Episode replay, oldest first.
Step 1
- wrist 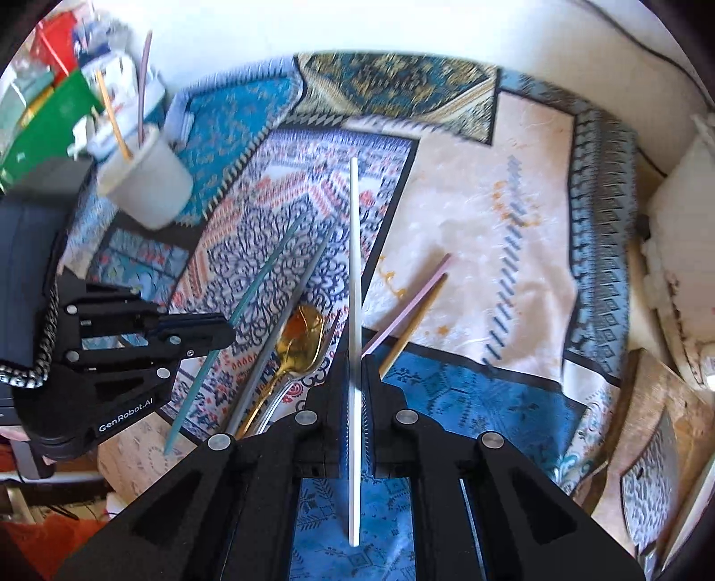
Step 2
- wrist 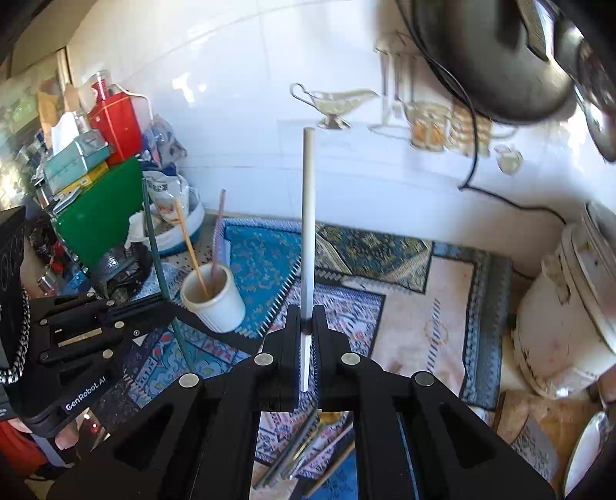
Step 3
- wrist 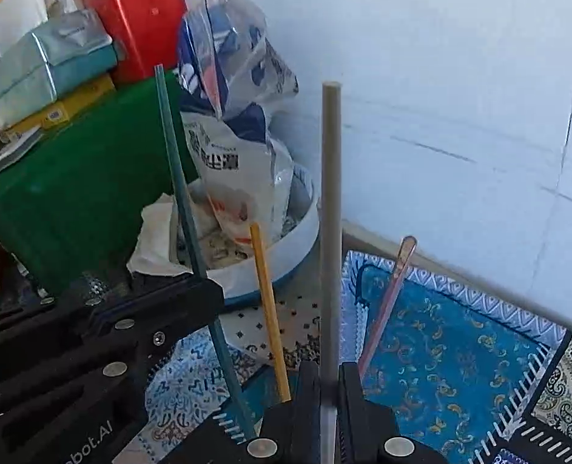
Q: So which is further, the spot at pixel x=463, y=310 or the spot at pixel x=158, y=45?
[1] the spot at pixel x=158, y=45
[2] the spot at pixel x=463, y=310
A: 1
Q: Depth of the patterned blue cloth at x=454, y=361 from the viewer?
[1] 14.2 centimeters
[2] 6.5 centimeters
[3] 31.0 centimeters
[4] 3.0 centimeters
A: 3
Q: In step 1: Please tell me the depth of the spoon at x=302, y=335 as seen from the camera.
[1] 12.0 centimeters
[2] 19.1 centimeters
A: 2
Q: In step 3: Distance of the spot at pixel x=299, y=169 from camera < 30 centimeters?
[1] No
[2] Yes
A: 1
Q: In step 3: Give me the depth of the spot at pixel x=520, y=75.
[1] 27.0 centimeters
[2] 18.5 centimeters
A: 2
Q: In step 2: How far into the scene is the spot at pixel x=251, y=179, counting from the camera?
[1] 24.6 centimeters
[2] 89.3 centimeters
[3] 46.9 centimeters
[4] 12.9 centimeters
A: 3
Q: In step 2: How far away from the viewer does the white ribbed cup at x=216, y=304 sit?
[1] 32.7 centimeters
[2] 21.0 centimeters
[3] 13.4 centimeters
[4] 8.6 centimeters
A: 1
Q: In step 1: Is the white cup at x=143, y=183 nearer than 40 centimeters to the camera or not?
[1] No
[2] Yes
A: 2
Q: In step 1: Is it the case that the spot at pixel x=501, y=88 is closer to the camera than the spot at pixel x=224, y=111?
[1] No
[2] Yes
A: 2
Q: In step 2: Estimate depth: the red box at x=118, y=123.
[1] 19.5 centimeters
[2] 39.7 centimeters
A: 2
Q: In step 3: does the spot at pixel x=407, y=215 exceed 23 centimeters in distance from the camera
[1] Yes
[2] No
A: 1
